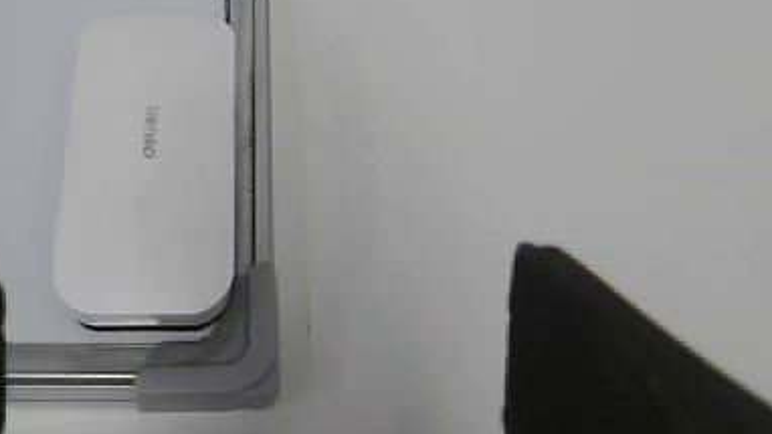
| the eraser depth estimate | 35.5 centimeters. |
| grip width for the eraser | 6.1 centimeters. |
